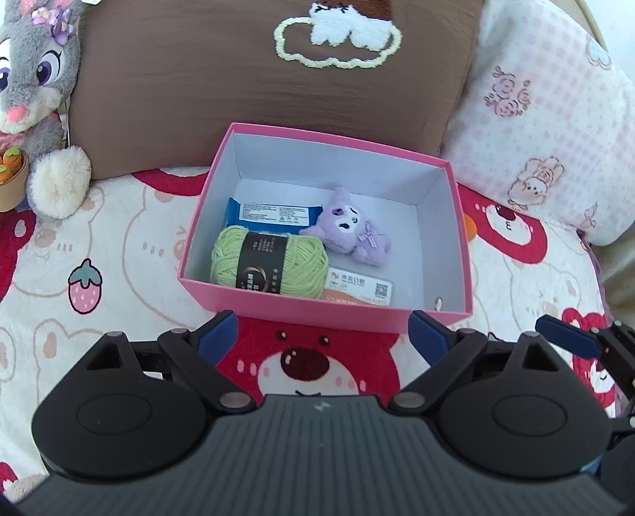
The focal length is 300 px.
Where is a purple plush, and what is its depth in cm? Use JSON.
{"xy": [349, 230], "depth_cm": 36.1}
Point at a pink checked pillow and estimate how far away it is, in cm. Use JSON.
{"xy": [548, 119], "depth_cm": 33.9}
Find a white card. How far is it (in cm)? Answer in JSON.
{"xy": [361, 290], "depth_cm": 33.9}
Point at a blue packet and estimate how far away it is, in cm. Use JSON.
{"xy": [274, 214], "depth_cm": 38.0}
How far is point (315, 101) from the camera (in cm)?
34.5
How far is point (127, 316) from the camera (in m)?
0.30
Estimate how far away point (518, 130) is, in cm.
36.8
